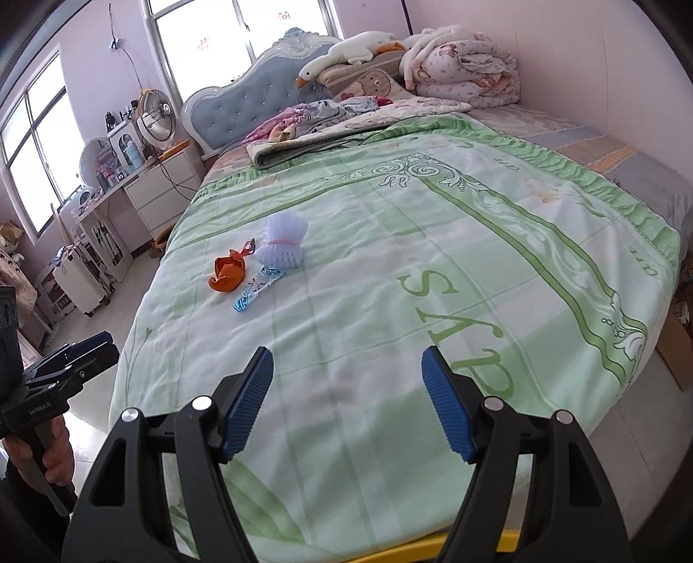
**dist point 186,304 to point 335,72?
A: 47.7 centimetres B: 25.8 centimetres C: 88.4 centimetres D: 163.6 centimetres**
D

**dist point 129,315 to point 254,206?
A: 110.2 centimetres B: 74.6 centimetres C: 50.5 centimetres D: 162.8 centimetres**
D

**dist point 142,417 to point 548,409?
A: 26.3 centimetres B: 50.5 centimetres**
A

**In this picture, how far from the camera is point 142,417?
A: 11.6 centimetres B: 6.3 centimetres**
B

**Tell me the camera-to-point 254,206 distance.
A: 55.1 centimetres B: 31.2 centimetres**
A

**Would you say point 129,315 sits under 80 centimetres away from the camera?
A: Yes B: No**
B

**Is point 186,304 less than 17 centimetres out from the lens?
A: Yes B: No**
B

